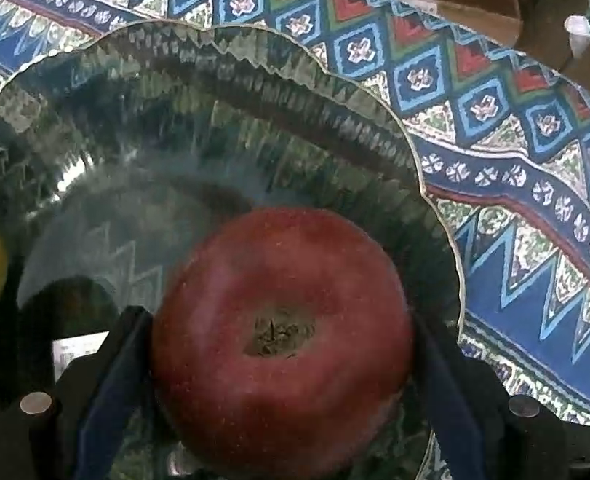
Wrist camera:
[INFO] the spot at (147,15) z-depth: 235 millimeters
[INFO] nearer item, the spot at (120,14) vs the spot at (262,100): the spot at (262,100)
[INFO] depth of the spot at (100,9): 239 millimeters
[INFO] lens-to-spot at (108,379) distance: 82 millimeters
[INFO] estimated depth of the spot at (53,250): 195 millimeters
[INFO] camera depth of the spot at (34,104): 195 millimeters
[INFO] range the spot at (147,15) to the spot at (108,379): 228 millimeters
